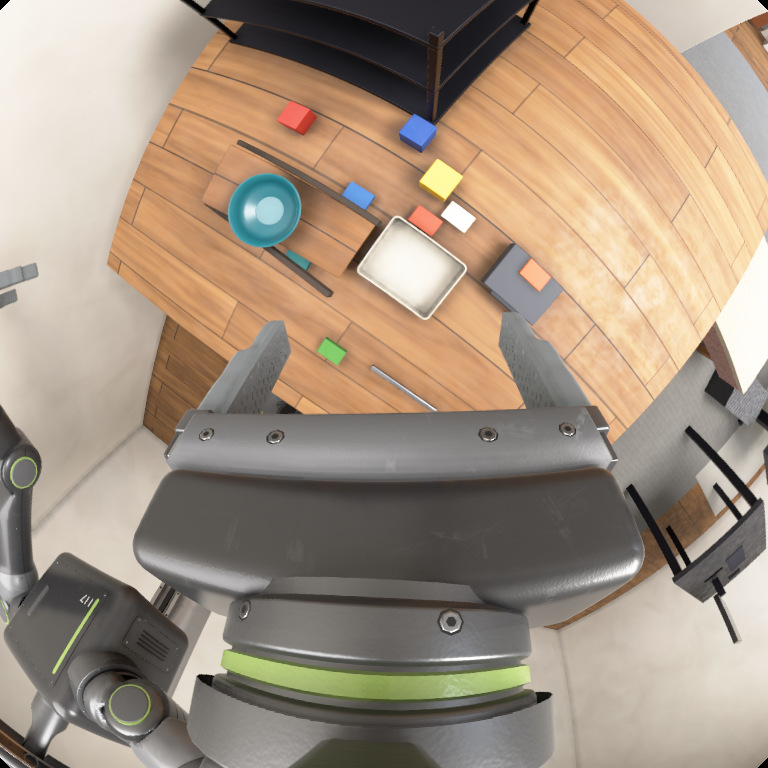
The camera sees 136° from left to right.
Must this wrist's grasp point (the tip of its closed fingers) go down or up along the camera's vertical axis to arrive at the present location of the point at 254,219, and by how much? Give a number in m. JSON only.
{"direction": "up", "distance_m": 0.237}

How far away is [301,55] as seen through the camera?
362mm

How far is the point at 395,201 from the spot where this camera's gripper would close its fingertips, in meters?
0.440

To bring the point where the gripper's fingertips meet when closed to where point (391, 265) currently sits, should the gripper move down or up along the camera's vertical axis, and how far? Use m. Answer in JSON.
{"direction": "up", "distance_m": 0.181}

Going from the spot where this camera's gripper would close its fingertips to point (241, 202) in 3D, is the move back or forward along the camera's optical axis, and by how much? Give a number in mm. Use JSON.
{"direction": "forward", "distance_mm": 255}

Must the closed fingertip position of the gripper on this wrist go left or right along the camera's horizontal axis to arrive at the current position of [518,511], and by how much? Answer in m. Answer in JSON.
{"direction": "right", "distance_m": 0.021}

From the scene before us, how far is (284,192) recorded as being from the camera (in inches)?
16.73

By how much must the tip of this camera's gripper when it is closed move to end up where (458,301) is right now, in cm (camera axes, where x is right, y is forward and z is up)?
(13.0, 39.7, 12.2)

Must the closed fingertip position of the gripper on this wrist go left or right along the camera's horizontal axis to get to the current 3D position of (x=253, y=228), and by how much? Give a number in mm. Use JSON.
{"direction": "left", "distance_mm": 213}

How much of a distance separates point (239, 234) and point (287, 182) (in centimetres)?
10.8

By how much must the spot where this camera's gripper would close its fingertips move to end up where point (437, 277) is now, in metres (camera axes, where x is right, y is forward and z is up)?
(0.090, 0.380, 0.160)

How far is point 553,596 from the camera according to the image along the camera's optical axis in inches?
1.66

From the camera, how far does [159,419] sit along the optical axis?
1795 millimetres

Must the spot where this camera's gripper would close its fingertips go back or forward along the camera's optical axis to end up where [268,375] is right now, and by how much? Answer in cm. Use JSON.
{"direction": "back", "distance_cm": 2.1}

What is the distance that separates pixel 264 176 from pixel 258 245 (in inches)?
4.26

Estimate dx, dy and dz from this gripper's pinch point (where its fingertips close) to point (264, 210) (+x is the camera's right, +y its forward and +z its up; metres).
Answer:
(-0.195, 0.279, 0.250)

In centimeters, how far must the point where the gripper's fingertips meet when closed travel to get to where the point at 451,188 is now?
40.1

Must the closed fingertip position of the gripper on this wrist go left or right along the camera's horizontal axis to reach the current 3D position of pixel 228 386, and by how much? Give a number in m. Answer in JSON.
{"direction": "left", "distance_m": 0.064}

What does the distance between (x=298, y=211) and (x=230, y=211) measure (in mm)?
108

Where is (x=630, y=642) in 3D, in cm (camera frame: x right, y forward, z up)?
(241.3, 175.4, -253.1)
